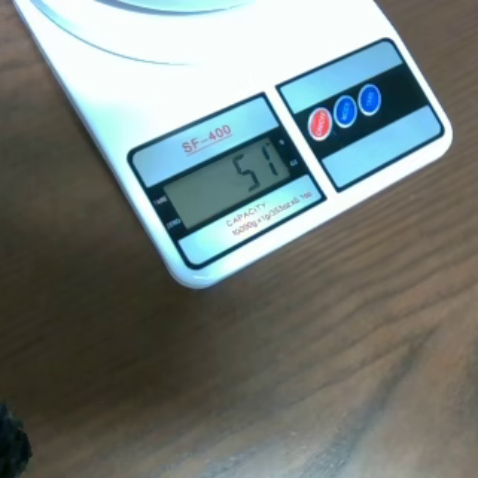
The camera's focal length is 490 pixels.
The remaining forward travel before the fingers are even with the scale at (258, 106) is 14.9 cm.
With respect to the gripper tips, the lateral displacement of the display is 0.3 cm to the left.
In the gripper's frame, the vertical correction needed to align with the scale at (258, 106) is 4.3 cm up.
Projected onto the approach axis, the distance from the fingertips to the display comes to 13.1 cm.
